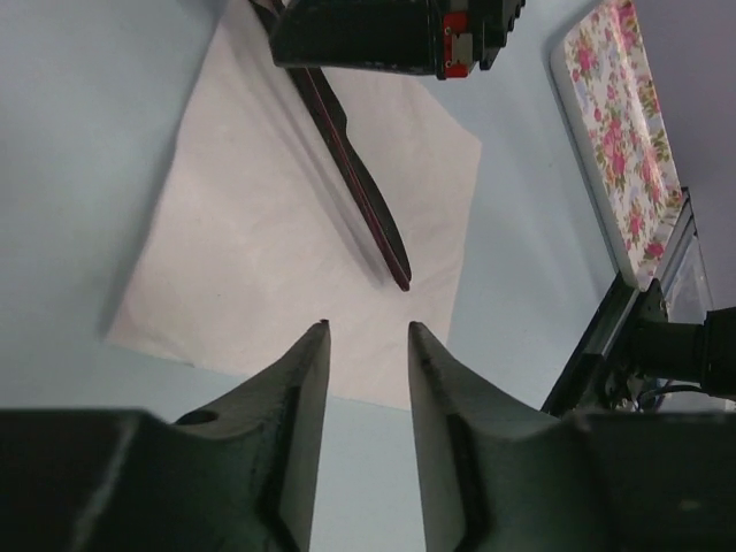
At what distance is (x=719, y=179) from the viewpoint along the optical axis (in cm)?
64.1

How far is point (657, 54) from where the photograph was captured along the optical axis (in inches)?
23.12

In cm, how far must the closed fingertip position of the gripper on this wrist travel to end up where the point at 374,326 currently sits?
11.6

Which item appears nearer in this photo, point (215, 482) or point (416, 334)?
point (215, 482)

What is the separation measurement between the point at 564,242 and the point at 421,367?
36.4 centimetres

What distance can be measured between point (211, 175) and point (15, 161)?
0.232 feet

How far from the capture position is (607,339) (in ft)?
1.55

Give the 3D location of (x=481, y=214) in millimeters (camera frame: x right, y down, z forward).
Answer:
(82, -49, 338)

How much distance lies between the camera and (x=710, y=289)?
0.73 metres

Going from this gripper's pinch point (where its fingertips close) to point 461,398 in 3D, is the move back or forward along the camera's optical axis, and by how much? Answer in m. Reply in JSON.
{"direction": "back", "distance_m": 0.064}

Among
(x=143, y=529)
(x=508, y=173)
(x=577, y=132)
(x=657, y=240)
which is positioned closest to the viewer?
(x=143, y=529)

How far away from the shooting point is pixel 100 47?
17.8 cm

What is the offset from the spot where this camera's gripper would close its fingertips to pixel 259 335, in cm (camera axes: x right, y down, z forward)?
(-5.3, 0.9, 6.8)

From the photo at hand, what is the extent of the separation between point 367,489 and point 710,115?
26.12 inches

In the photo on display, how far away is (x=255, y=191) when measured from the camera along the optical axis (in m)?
0.22

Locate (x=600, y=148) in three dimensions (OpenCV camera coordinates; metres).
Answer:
(0.244, -0.139, 0.475)

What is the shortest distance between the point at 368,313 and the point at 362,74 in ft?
0.46

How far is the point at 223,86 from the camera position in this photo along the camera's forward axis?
0.21 m

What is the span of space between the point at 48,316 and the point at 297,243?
0.364 ft

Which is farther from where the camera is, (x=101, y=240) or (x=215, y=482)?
(x=101, y=240)

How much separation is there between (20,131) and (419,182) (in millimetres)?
207

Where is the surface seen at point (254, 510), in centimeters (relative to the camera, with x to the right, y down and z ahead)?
(-1.6, 3.1, 6.0)

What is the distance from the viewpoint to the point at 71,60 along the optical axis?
0.562 feet

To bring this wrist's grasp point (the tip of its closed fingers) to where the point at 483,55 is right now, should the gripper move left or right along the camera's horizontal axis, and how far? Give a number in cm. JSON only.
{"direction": "right", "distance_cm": 3.8}

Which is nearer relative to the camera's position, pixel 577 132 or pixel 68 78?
pixel 68 78

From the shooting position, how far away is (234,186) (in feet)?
0.69

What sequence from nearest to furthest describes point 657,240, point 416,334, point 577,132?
point 416,334 → point 577,132 → point 657,240
